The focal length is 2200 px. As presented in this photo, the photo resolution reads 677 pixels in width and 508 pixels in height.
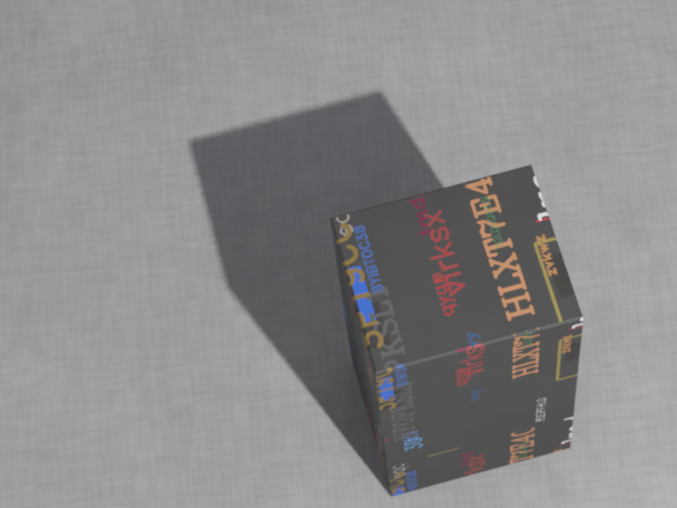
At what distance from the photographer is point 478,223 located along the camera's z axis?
2.657 ft

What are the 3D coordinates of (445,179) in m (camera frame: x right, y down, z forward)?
(0.048, -0.033, 0.977)

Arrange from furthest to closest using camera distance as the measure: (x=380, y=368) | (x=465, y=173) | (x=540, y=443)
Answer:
(x=465, y=173)
(x=540, y=443)
(x=380, y=368)

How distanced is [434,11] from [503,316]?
25.7 cm

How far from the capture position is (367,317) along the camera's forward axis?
79.7 cm

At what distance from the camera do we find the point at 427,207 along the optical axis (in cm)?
81.4

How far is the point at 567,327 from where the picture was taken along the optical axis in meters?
0.796

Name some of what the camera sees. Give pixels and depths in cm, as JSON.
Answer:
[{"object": "box", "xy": [460, 328], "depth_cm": 79.3}]

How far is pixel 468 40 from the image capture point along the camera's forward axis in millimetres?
1005

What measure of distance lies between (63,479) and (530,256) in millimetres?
244

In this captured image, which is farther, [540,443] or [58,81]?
[58,81]

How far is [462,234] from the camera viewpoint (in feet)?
2.652

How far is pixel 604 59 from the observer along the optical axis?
997 millimetres

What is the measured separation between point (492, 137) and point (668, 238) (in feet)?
0.299

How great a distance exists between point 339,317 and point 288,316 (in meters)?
0.022

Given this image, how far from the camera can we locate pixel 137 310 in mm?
960

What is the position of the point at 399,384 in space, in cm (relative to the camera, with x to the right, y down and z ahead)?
(2.2, 4.8, 80.4)

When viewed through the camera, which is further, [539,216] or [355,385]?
[355,385]
